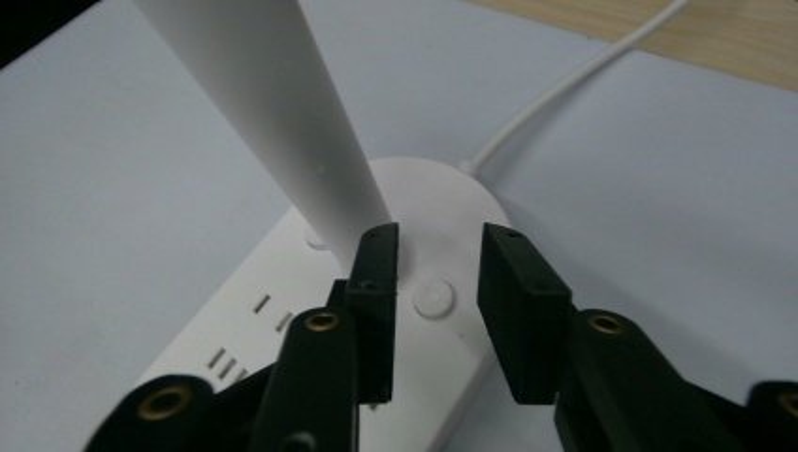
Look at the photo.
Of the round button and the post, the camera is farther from the round button.
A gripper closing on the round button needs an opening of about 1.3 centimeters.
